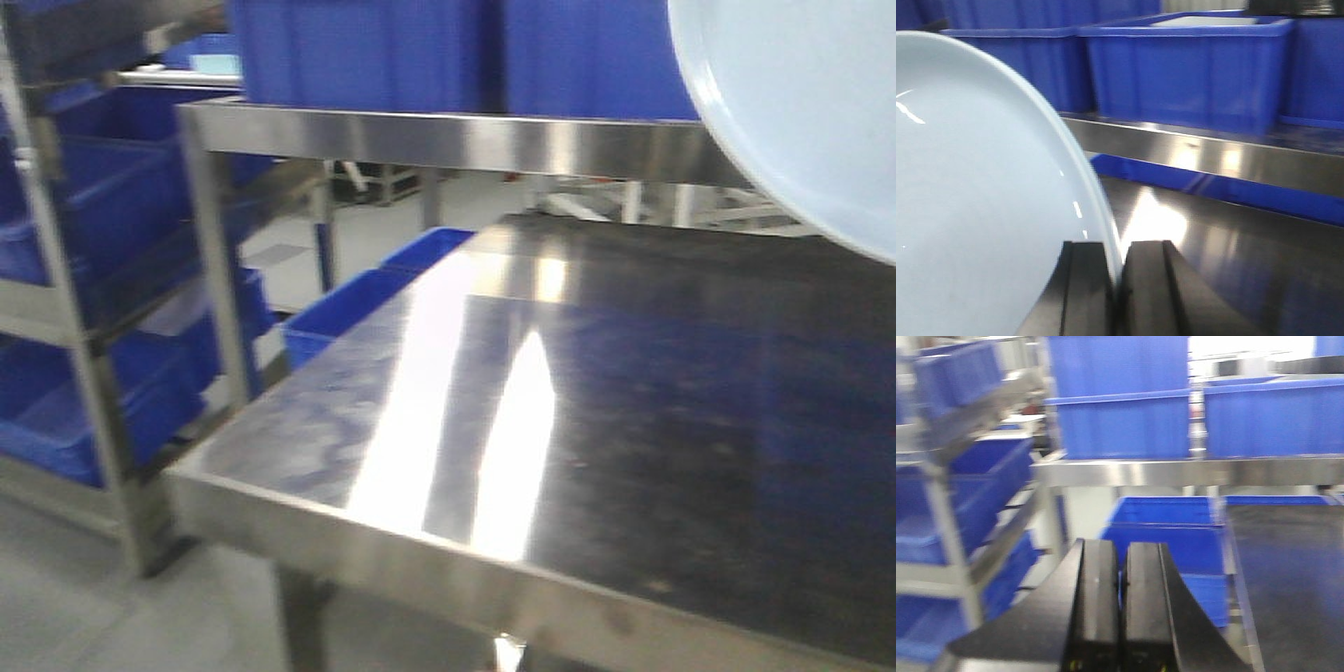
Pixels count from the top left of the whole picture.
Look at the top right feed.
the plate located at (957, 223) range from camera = 0.183 m.
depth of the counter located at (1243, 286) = 0.502 m.
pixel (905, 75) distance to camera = 0.168 m.
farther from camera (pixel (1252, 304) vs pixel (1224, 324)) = Pixel (1252, 304).
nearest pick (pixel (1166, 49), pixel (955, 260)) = Pixel (955, 260).
